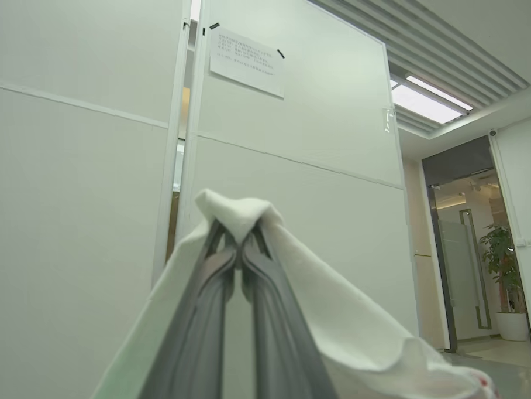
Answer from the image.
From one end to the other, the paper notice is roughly 30 cm.
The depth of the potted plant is 346 cm.
